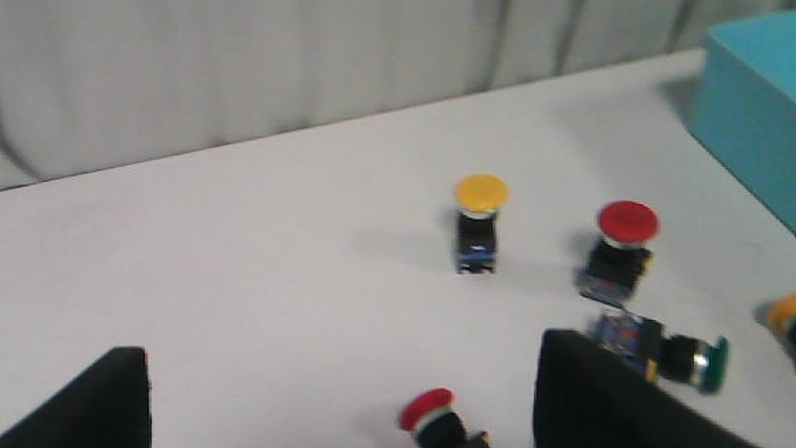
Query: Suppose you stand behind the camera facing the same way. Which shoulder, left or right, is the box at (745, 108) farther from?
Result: Left
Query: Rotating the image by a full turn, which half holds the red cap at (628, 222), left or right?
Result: Right
